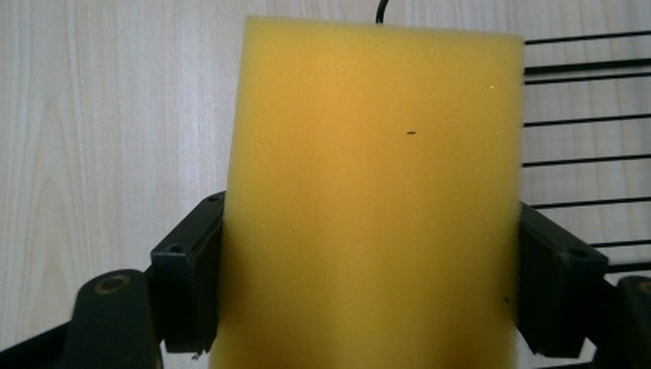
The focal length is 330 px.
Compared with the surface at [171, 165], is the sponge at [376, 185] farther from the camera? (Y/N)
N
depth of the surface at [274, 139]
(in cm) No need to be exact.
7 cm
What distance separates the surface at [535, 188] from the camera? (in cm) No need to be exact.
17 cm
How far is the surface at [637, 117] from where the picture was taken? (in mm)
172 mm
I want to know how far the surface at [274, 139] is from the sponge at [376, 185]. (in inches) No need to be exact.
1 in
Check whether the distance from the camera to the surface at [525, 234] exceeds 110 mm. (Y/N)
N
